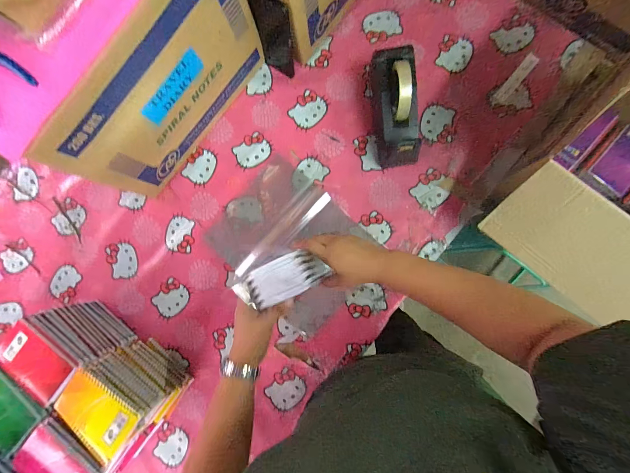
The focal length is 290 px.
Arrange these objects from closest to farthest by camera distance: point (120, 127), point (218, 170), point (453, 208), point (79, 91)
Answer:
point (79, 91) → point (120, 127) → point (453, 208) → point (218, 170)

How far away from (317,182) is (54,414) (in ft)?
2.048

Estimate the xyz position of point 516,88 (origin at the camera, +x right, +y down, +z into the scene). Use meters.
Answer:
(0.413, -0.303, 0.588)

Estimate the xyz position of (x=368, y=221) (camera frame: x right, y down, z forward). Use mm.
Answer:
(113, -32, 609)

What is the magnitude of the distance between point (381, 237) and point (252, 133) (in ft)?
1.206

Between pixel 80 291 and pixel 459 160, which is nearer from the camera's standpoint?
pixel 459 160

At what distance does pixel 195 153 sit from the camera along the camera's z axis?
2.142 feet

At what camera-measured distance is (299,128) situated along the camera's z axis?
0.638 m

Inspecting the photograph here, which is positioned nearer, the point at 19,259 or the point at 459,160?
the point at 459,160

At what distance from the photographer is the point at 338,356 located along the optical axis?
0.589 metres

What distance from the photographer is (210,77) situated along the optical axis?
1.792 feet

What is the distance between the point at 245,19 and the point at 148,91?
0.225m

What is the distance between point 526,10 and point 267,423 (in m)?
1.003

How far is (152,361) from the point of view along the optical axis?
589 millimetres

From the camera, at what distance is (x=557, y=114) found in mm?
584

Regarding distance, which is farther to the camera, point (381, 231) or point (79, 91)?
point (381, 231)

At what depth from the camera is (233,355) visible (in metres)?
0.422

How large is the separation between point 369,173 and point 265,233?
10.24 inches

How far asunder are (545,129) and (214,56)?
654 mm

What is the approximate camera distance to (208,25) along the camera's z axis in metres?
0.470

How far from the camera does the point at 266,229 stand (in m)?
0.625

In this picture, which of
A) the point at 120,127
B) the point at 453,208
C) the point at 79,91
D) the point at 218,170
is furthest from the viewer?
the point at 218,170

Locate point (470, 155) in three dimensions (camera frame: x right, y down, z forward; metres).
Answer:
(0.322, -0.168, 0.594)
